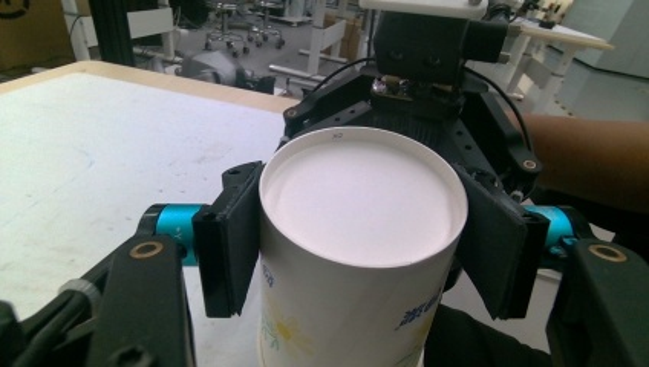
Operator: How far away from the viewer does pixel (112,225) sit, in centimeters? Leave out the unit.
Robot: 26.2
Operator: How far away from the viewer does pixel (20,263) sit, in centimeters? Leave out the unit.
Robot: 22.1
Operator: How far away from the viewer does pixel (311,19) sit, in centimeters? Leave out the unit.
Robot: 504.0
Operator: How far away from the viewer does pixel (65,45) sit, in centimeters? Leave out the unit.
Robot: 211.9
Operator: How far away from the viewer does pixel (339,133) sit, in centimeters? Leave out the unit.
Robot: 10.9
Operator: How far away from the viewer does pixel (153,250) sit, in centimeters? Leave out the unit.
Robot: 6.7
